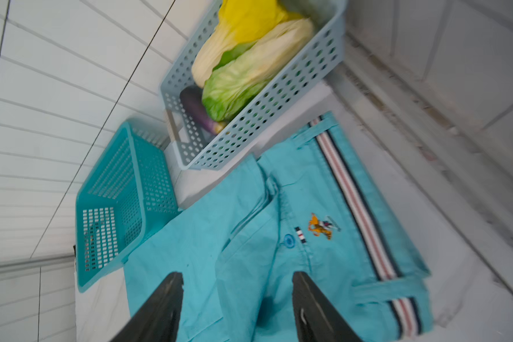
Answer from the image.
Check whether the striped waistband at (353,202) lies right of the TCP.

yep

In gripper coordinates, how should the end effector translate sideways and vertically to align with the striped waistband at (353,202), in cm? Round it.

right: 12; down: 3

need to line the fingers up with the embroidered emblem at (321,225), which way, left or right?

right

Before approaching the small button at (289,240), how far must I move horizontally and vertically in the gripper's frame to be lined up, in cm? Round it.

right: 6; down: 10

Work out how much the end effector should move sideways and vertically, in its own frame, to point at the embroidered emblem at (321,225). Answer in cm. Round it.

right: 9; down: 6

